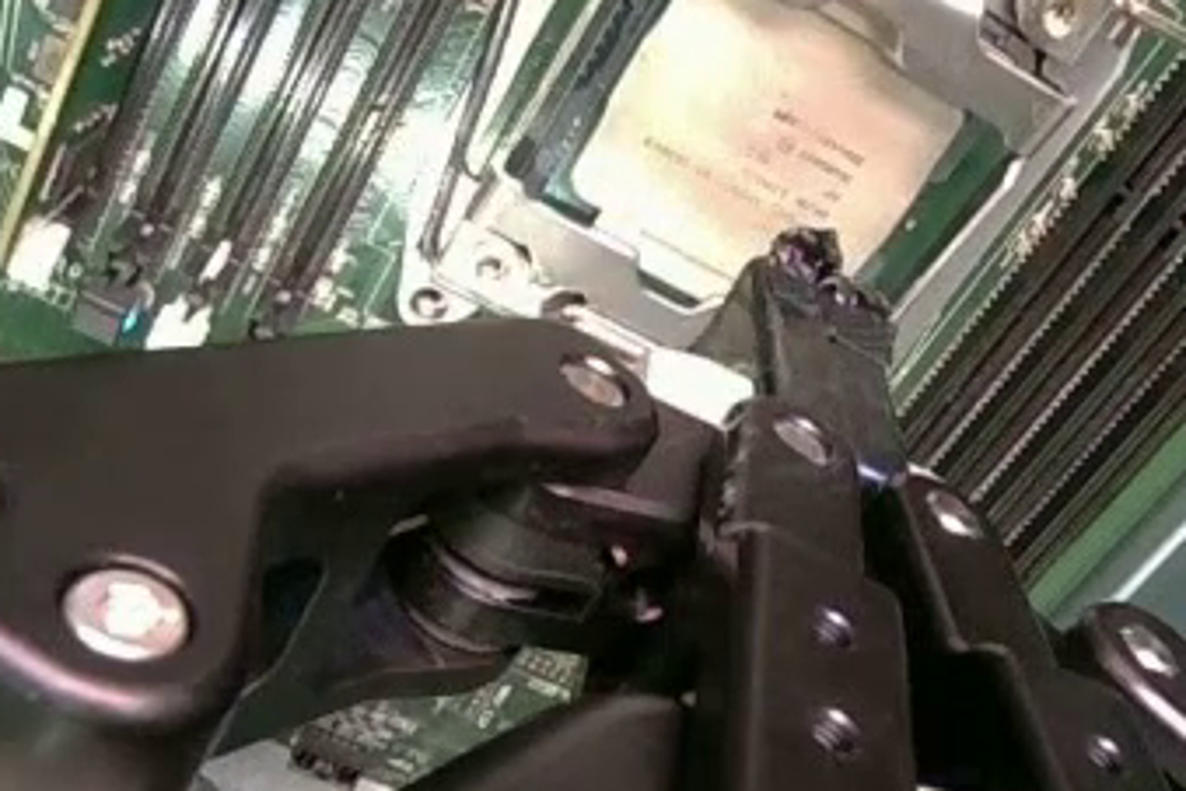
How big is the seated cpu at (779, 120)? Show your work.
True size ≈ 4.2 cm
Edge pixels: (672, 281), (841, 28)
Size in the image = sqrt((841 - 672)^2 + (281 - 28)^2) = 304 px
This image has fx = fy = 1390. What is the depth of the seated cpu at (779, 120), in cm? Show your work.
Depth = focal length * true size / size in the image = 1390 * 4.2 / 304 = 19.2 cm
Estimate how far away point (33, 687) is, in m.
0.064
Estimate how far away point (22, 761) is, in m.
0.065
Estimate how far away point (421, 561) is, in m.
0.109
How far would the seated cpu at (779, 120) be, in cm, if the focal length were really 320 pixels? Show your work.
Depth = focal length * true size / size in the image = 320 * 4.2 / 304 = 4.4 cm
